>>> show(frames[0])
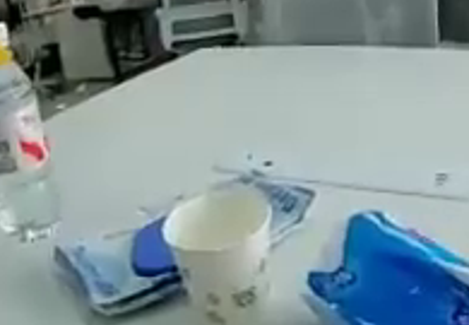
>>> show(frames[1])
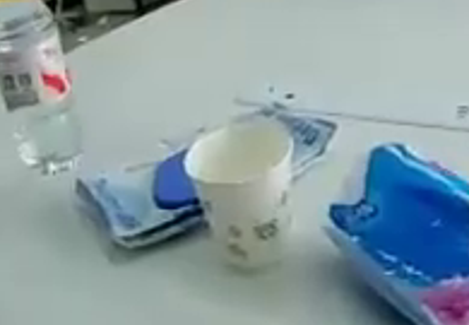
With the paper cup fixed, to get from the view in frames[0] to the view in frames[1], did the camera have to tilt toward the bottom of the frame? Yes
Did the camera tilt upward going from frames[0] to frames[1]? No
